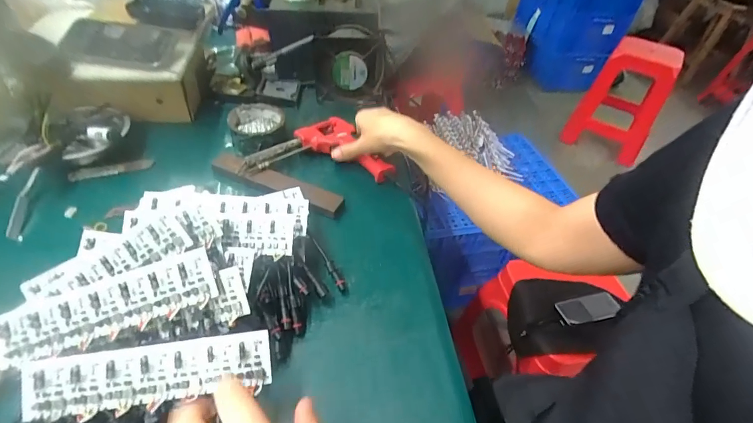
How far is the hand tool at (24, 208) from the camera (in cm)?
46.0
